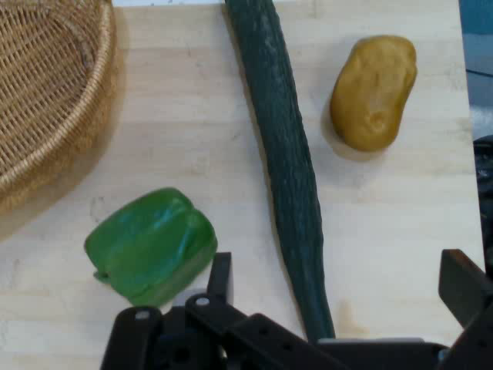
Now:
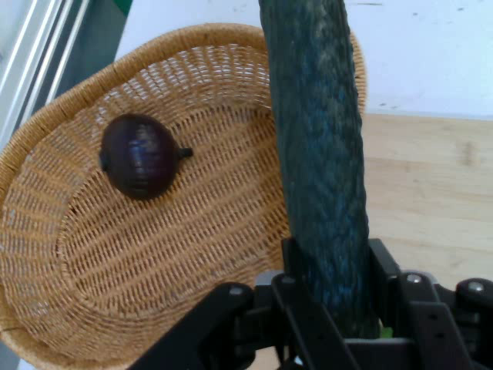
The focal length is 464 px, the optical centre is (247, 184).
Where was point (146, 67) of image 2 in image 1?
out of view
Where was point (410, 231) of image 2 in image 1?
[194, 113]
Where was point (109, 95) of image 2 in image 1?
out of view
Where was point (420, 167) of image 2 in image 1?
[201, 52]
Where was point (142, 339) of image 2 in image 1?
out of view
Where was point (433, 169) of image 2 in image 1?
[213, 52]
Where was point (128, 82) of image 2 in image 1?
out of view
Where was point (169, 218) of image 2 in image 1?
out of view
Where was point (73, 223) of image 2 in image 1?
out of view
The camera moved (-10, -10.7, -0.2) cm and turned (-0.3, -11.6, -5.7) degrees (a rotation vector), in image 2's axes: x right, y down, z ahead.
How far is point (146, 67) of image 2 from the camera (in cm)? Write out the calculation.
In image 1: out of view, so can't triangulate
Depth by eye ≈ 47.8 cm
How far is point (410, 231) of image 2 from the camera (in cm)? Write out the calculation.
In image 1: (194, 113)
Lens distortion: small
Without the rotation = (194, 113) rotated by (0.3, 11.6, 5.7) degrees = (296, 110)
Disparity in y = 110 - 231 = -121 px
Pixels from centre = 110 - 184 = -74 px
Depth = (focal length × move down - pixels from centre × move ahead) / disparity = (464 × (-10.7) - (-74) × (-0.2)) / (-121) = (-4964.8 - 14.8) / (-121) = -4979.6 / (-121) = 41.2 cm
